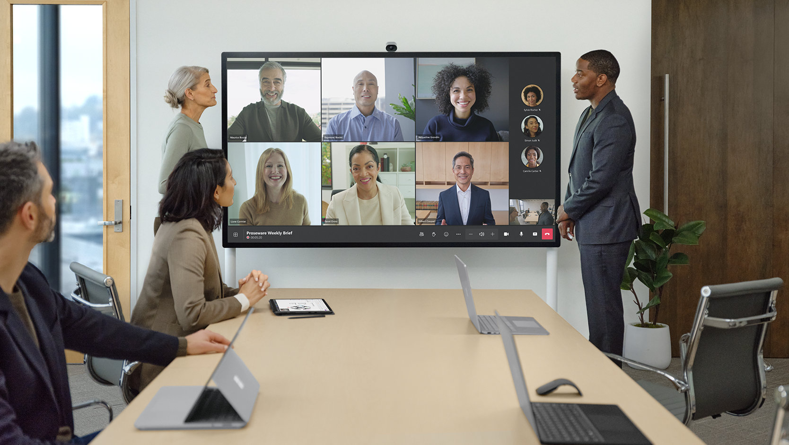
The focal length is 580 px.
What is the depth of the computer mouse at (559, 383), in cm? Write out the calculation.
Edge pixels: (535, 390), (581, 391)
Real size: about 10.9 cm
Size in pixels = sqrt((581 - 535)^2 + (391 - 390)^2) = 46 px
Depth = focal length * real size / size in pixels = 580 * 10.9 / 46 = 137.4 cm
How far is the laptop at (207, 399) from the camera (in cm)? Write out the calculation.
Edge pixels: (136, 419), (246, 321)
Real size: about 31.9 cm
Size in pixels = sqrt((246 - 136)^2 + (419 - 321)^2) = 147 px
Depth = focal length * real size / size in pixels = 580 * 31.9 / 147 = 125.9 cm
